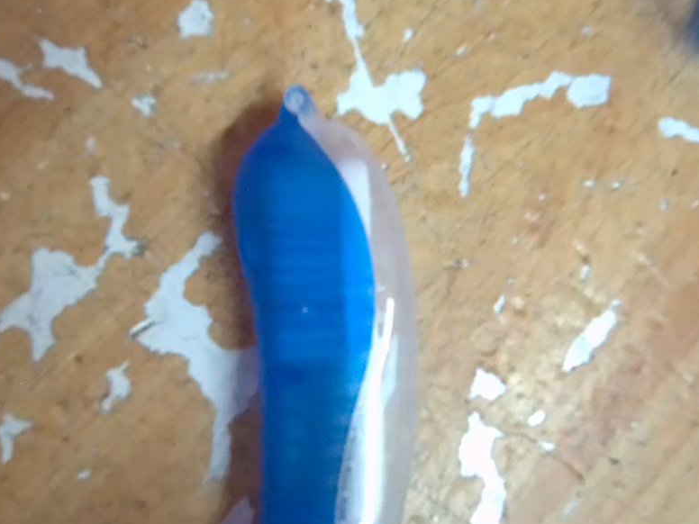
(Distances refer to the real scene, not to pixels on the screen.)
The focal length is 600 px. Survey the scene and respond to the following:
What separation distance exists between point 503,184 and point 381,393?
0.047 metres

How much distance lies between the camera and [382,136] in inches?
4.29

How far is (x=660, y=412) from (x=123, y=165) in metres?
0.106

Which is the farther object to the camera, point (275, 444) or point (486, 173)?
point (486, 173)

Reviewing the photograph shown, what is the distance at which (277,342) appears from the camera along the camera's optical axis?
0.089 metres

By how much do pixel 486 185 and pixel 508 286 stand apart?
1.8 cm

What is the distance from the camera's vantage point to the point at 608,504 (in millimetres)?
112

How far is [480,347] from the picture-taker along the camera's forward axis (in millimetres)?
109

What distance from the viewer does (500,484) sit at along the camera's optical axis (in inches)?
4.21

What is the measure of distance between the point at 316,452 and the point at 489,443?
3.7 cm

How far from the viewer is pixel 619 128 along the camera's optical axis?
4.82 inches

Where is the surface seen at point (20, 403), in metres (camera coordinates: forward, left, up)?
(0.088, 0.050, -0.020)

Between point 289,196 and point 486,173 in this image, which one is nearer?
point 289,196

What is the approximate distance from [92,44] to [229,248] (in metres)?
0.037

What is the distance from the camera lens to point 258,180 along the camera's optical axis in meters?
0.091

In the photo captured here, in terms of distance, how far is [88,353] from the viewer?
0.299 feet

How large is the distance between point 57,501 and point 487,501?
2.80 inches

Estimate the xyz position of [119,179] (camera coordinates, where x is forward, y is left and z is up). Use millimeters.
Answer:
(96, 37, 12)

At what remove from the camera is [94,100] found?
0.316ft

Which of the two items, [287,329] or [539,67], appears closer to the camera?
[287,329]

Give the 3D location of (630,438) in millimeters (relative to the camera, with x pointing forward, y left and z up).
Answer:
(115, -53, -31)
